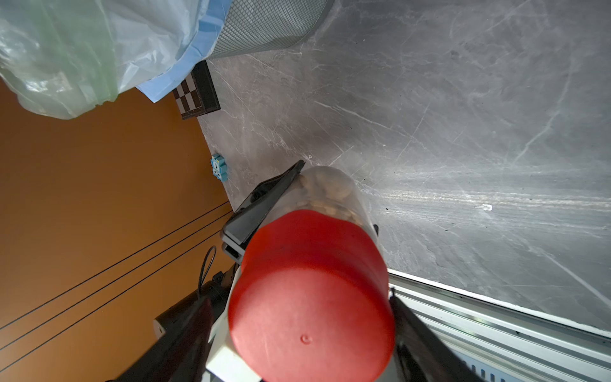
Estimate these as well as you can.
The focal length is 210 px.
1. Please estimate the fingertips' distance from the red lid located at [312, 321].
Looks like 0.9in.
